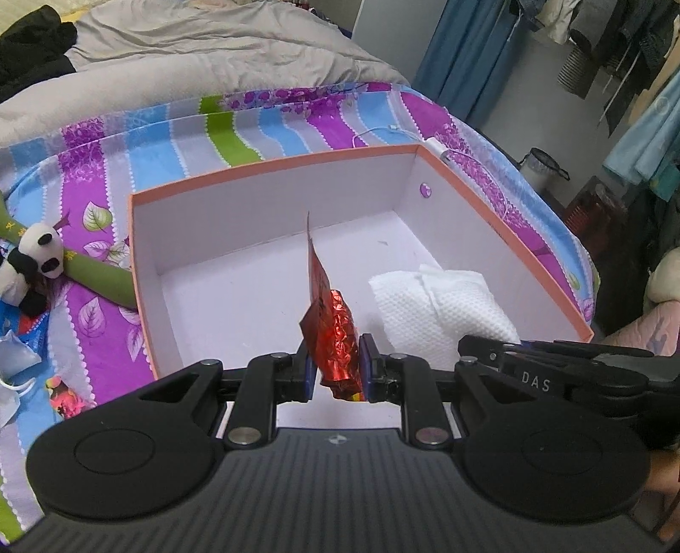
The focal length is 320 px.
Q1. For the spot at x=511, y=96 and the spot at x=140, y=66, which is farther from the camera? Answer in a sentence.
A1. The spot at x=511, y=96 is more distant.

Q2. Report the depth value at the spot at x=96, y=382. Report lengths in inches. Answer in a sentence.
A2. It's roughly 8.9 in from the lens.

Q3. Estimate how far from the lens the spot at x=422, y=63 is. Report lengths in inches. Tell me briefly.
A3. Somewhere near 73.9 in.

Q4. How far are the spot at x=89, y=361 and the spot at x=472, y=371 from each other in inches? Tell me briefly.
A4. Straight line: 13.1 in.

Q5. Please tell me the depth of the spot at x=319, y=87 as seen from the camera. Report lengths in inches. Answer in a sentence.
A5. It's about 23.1 in away.

Q6. Next, the distance between the spot at x=319, y=87 and the spot at x=140, y=66. Report lengths in inches. Answer in a sentence.
A6. They're about 14.5 in apart.

Q7. So how far away from us is the spot at x=472, y=371 in this picture in inches? Tell me briefly.
A7. Approximately 3.5 in.

